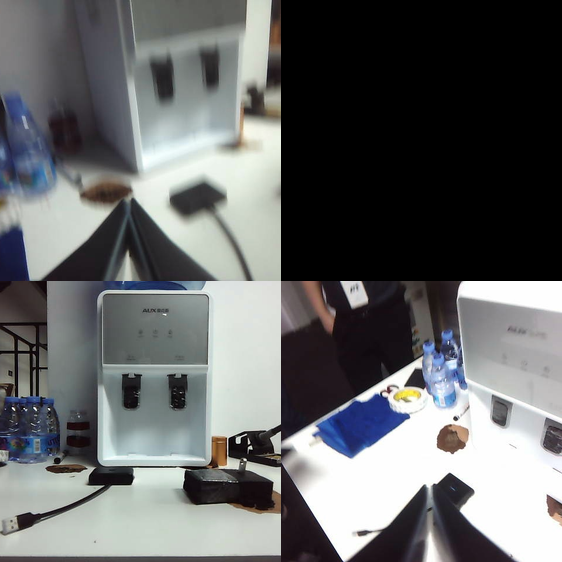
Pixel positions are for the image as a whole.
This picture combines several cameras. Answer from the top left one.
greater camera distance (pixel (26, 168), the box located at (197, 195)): pixel (26, 168)
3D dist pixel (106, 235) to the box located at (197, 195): 353 mm
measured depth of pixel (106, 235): 75 mm
